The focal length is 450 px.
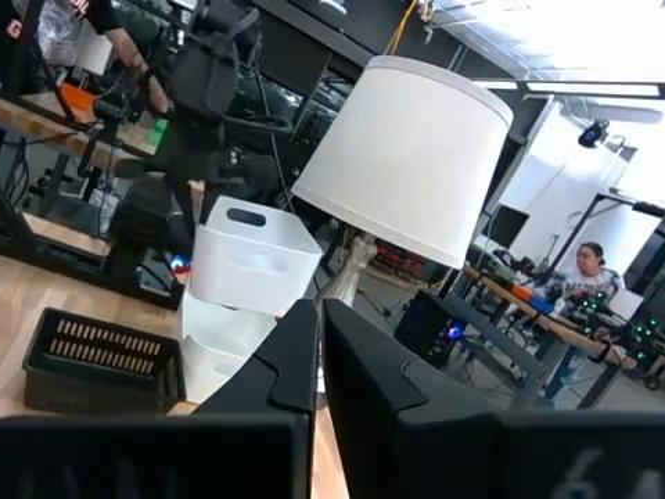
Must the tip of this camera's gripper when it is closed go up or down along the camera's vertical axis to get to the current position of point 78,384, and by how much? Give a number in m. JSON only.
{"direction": "down", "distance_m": 0.105}

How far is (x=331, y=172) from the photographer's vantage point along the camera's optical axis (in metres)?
0.556

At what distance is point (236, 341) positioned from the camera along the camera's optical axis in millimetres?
512

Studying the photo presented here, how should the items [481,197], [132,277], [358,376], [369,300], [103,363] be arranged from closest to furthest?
[358,376] < [103,363] < [481,197] < [132,277] < [369,300]

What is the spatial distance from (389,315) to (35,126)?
10.225ft

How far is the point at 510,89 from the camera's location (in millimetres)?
4406

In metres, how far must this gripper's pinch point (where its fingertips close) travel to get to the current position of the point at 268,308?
0.372

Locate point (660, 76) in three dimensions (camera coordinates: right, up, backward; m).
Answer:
(2.212, 1.172, -3.312)

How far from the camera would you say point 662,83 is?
3292 millimetres

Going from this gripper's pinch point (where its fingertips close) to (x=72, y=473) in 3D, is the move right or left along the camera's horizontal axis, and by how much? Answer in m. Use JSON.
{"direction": "left", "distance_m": 0.020}

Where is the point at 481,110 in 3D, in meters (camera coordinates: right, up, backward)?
(0.163, 0.154, -0.521)

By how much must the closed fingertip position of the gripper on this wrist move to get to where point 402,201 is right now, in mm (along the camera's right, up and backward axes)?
(78, 72, -411)

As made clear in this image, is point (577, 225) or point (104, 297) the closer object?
point (104, 297)

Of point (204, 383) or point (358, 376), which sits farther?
point (204, 383)

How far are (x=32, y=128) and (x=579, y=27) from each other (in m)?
3.553

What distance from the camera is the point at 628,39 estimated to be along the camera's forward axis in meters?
3.242

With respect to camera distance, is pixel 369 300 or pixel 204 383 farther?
pixel 369 300

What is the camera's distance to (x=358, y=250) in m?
0.631

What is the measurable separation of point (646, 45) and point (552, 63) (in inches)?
32.09

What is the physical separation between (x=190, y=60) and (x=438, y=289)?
358.5 centimetres

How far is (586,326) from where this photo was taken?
129.62 inches

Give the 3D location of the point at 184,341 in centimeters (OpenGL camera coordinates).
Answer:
(-16.7, -10.4, -50.0)

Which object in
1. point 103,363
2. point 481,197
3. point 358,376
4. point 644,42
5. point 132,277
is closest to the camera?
point 358,376

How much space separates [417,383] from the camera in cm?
6.8

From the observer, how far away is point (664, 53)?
126.46 inches

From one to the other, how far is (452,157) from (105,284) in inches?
19.90

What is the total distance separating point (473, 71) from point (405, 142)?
4.262 meters
